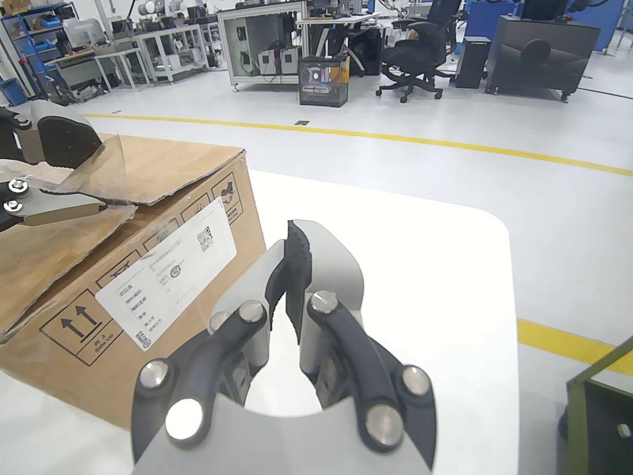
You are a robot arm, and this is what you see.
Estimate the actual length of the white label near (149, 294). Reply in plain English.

Somewhere around 4.9 inches.

